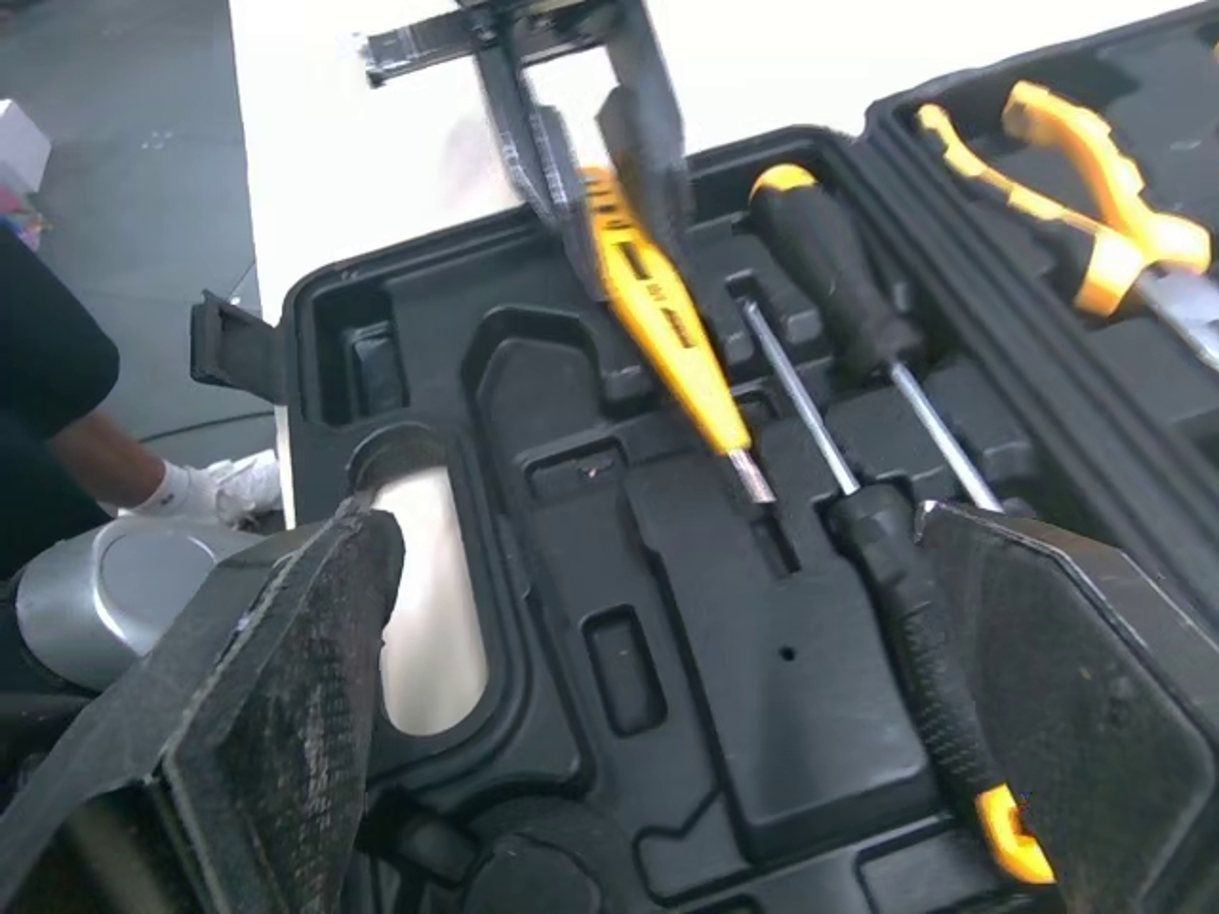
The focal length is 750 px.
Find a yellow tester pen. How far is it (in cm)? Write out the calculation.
Position in the image: (650, 299)
Opposite edges: (645, 357), (700, 321)
Size in the image = sqrt((700 - 645)**2 + (357 - 321)**2) = 66 px
True size ~ 1.8 cm
Distance from the camera = focal length * true size / size in the image = 750 * 1.8 / 66 = 20.5 cm
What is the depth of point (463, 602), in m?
0.21
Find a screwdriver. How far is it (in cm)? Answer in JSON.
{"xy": [802, 223], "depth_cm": 22.0}
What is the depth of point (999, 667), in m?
0.08
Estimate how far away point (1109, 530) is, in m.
0.16
